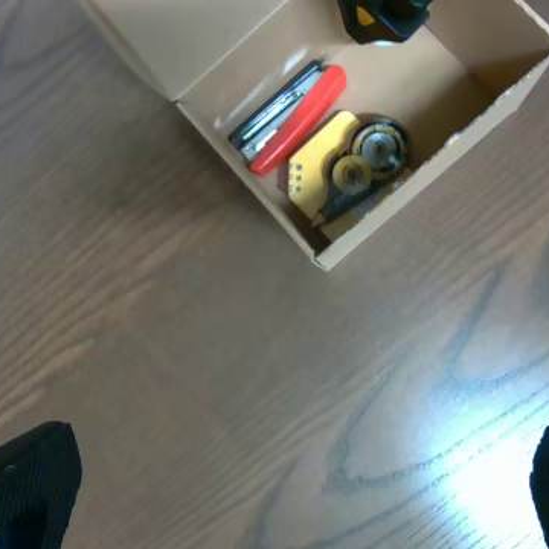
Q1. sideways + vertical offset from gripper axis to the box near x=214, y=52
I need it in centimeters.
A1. Left 5.4 cm; up 6.2 cm.

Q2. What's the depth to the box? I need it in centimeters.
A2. Roughly 30.8 cm.

